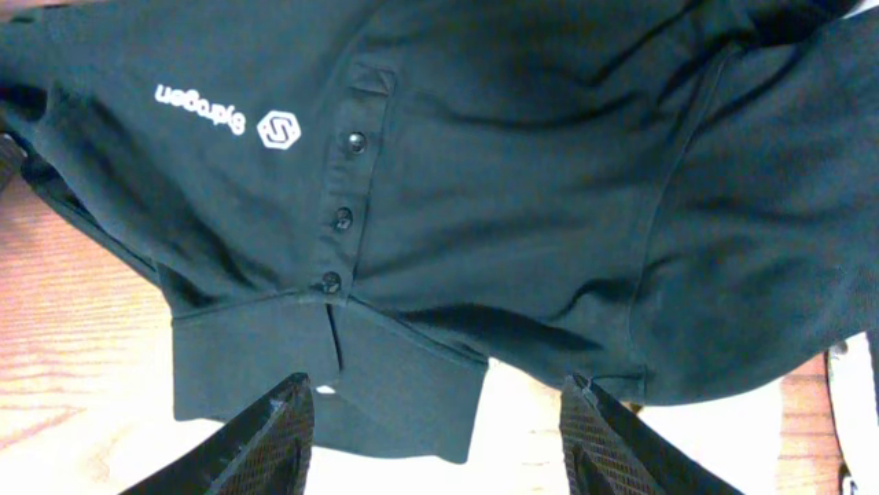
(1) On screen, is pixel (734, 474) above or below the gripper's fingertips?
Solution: below
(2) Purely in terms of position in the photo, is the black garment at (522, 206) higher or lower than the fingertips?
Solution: higher
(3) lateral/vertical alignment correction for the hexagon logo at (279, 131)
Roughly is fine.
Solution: 97 millimetres left, 22 millimetres up
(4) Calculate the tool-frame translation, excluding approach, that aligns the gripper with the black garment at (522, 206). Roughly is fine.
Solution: 52 millimetres right, 20 millimetres down
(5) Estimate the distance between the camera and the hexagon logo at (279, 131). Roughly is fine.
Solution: approximately 273 millimetres
